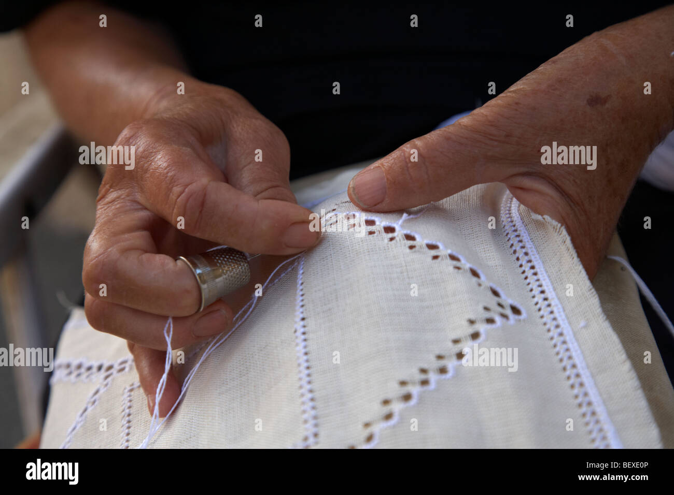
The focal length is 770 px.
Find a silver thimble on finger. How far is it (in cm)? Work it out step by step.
Position in the image: (218, 273)
Opposite edges: (197, 279), (248, 264)
Apparent span = √((248 − 197)² + (279 − 264)²) = 53 px
True span ≈ 1.9 cm
Depth = focal length × true span / apparent span = 770 × 1.9 / 53 = 27.6 cm
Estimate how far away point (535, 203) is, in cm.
28.9
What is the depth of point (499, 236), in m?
0.289
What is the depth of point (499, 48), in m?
0.364
